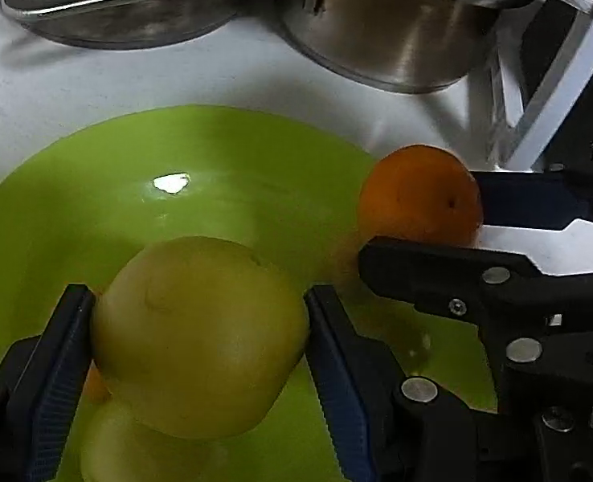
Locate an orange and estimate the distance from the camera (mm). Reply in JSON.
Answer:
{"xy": [421, 206], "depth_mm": 143}

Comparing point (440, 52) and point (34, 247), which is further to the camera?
point (440, 52)

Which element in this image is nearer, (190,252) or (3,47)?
(190,252)

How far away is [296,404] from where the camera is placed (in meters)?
0.179

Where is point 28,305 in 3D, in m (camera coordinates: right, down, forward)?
(-0.101, 0.028, 0.169)

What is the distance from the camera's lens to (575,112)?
256mm

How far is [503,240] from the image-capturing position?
25.4 centimetres

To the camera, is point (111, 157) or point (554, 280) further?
point (111, 157)

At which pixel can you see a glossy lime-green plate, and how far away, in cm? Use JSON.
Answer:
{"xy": [204, 153], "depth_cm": 22.2}

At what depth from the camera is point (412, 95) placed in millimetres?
304

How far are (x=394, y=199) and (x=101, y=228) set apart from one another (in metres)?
0.123

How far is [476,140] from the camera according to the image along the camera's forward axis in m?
0.295

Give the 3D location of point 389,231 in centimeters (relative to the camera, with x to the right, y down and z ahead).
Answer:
(2.8, -0.2, 14.8)

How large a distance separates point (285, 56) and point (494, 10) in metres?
0.140

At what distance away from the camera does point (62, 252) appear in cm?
18.6

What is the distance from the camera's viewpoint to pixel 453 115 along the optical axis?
30.3cm

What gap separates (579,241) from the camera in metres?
0.269

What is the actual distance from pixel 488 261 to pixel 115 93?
0.216 metres

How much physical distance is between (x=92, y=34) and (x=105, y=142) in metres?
0.095

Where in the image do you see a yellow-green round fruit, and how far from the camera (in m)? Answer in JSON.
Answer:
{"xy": [199, 334], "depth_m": 0.093}
